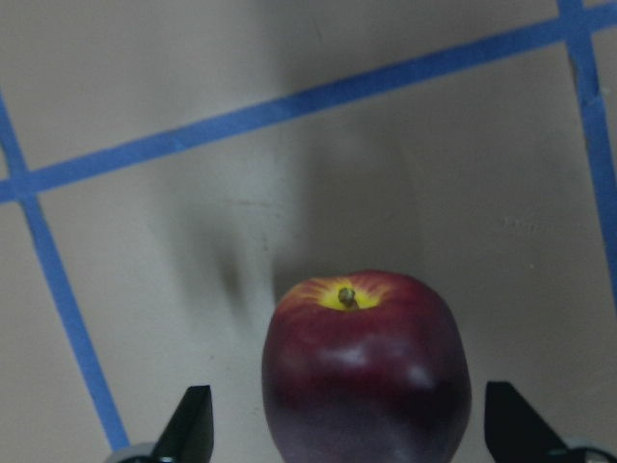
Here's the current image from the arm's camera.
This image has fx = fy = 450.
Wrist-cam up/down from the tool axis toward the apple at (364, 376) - up
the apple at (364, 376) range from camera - 145 millimeters
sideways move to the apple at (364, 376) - 5 millimeters to the right
